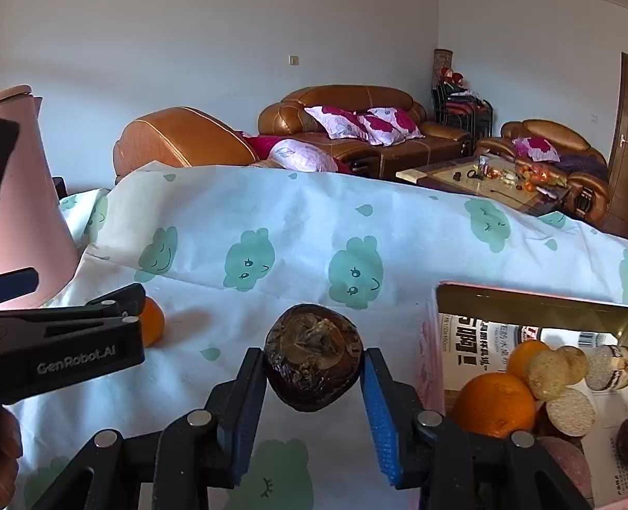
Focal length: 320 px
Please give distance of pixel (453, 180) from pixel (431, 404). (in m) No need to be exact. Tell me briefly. The direct distance between pixel (453, 180) and pixel (431, 404) works out to 1.6 m.
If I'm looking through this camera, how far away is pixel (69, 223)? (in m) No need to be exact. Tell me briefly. Pixel (69, 223) appears at a camera distance of 0.3 m.
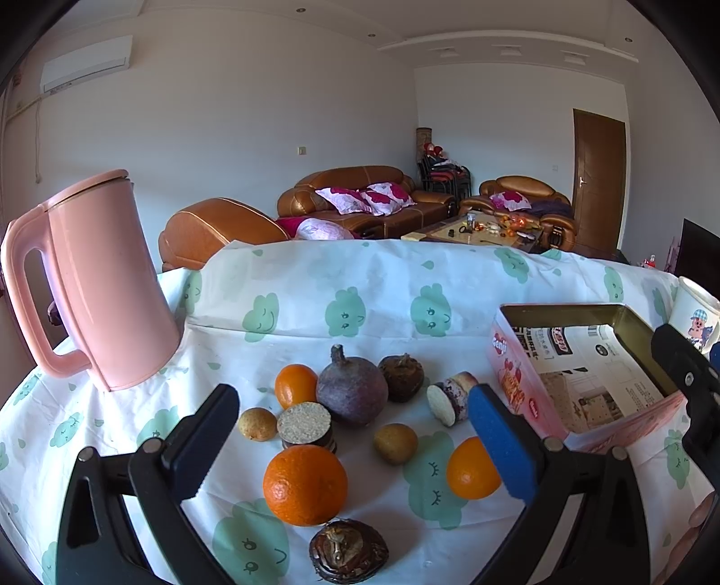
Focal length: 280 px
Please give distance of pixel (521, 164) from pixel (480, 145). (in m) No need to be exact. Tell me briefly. The direct distance between pixel (521, 164) and pixel (480, 145) works out to 0.7 m.
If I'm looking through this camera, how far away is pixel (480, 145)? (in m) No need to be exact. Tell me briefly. Pixel (480, 145) appears at a camera distance of 3.4 m.
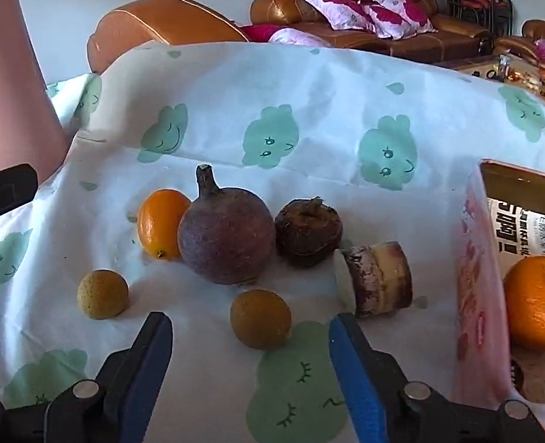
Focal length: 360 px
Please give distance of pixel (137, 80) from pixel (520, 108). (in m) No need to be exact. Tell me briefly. The direct distance between pixel (137, 80) and pixel (520, 108) works out to 0.3 m.
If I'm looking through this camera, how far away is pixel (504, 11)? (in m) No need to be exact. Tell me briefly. Pixel (504, 11) appears at a camera distance of 2.8 m.
